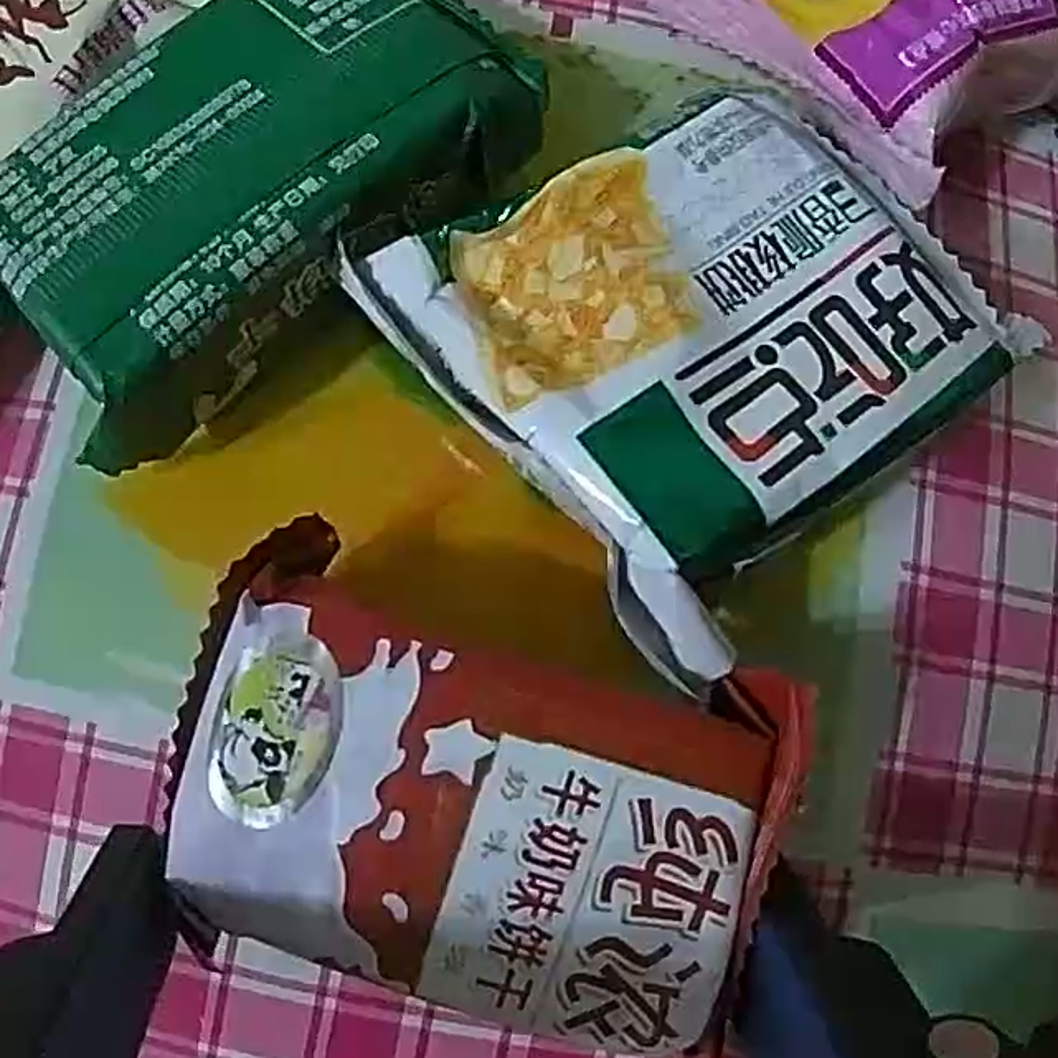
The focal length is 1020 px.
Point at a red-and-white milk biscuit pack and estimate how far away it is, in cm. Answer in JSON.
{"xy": [462, 831], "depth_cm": 10.3}
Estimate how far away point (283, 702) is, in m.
0.107
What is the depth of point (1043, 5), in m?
0.108
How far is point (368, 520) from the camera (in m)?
0.136
